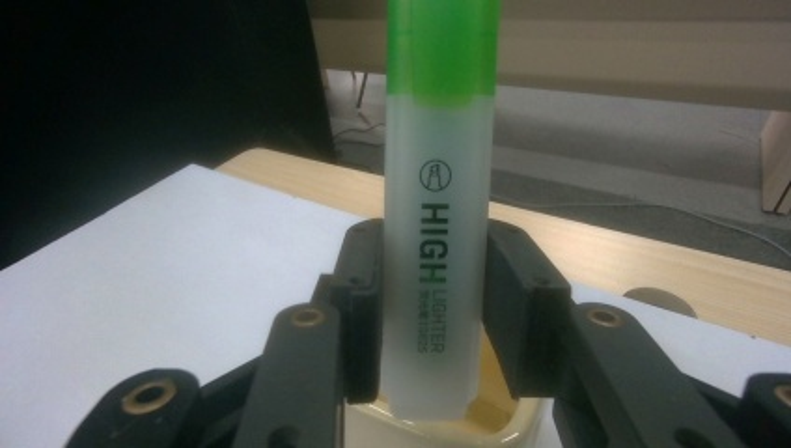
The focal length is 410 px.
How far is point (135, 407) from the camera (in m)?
0.06
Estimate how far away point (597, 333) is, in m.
0.07
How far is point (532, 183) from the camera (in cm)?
161.5
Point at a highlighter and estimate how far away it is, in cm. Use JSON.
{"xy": [441, 30], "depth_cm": 7.9}
